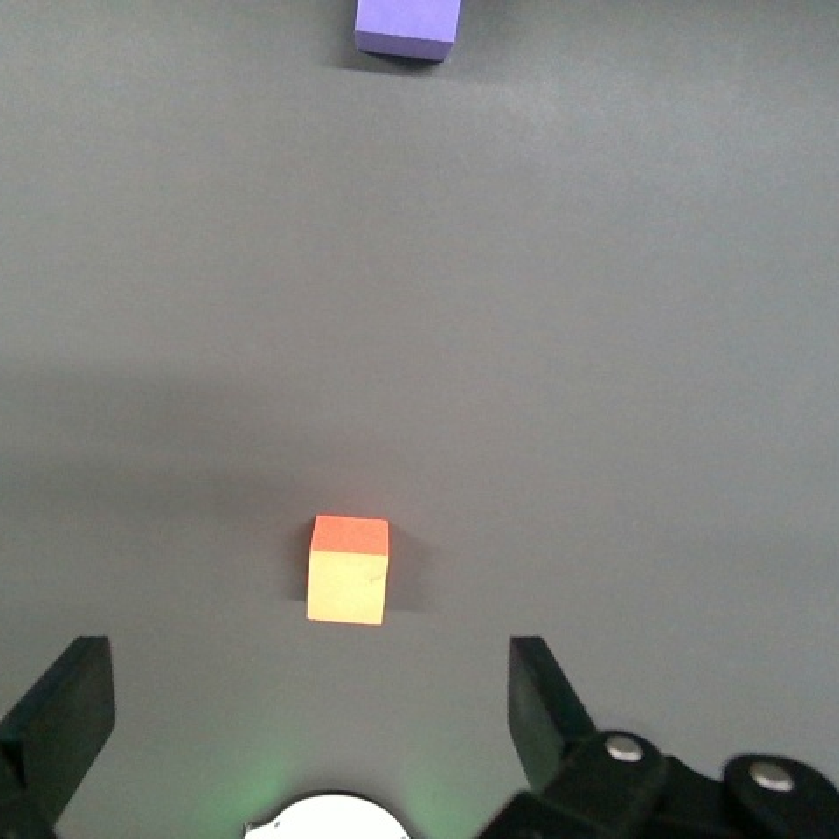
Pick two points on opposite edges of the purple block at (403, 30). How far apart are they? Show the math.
True span ≈ 6.2 cm
Opposite edges: (355, 30), (455, 30)
Apparent span = 455 − 355 = 100 px
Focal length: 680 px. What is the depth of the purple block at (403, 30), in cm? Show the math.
Distance = focal length × true span / apparent span = 680 × 6.2 / 100 = 42.2 cm
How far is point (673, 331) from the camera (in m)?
0.512
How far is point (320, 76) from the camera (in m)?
0.469
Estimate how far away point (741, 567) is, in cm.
57.0
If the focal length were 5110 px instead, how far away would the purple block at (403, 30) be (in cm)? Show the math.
Distance = focal length × true span / apparent span = 5110 × 6.2 / 100 = 316.8 cm
